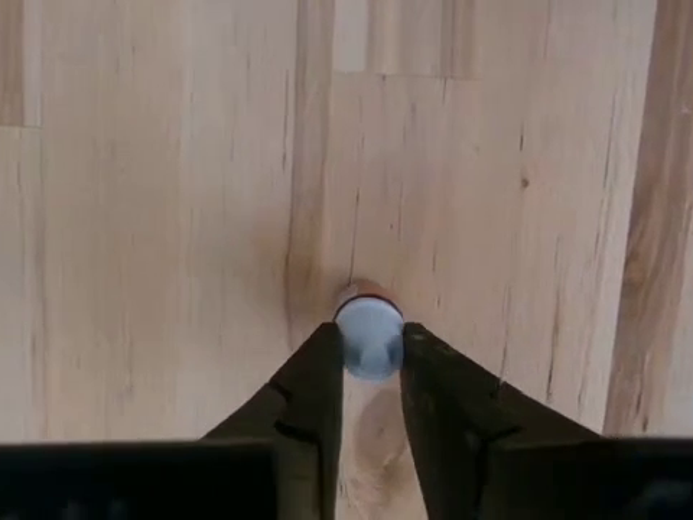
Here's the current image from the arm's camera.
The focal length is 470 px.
Can you tell how far point (x=309, y=211) is from the camera? Use cm. Somewhere near 13.9 centimetres.
How far is it from point (x=526, y=269) over to point (x=241, y=97)? Use cm. They're about 9.7 centimetres apart.
Find the real distance, not the image one, between point (x=57, y=371) and point (x=318, y=87). Use cm. Somewhere around 12.3 centimetres.
What's the distance to point (x=318, y=87) from the camera position? Use cm. Estimated at 13.5 centimetres.
Can you tell how far point (x=438, y=194) is from the camera? Use cm. Maybe 13.7 centimetres.
What depth does the camera see point (x=241, y=97) at? Use cm. Somewhere near 13.6 centimetres.
Depth estimate for point (x=57, y=371), please. Use cm. Estimated at 14.8 centimetres.
how far away is point (x=456, y=252) from the camera in this shot
Use cm. The camera is 13.9 centimetres from point (x=456, y=252).
